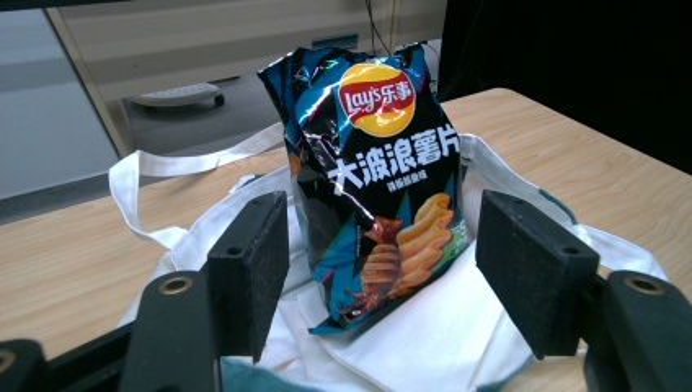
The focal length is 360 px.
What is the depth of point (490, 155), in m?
0.308
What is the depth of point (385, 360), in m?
0.230
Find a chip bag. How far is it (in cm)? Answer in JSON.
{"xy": [371, 136], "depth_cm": 24.1}
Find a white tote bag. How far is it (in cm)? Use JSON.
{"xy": [459, 351], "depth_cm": 21.9}
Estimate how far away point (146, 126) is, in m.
1.674
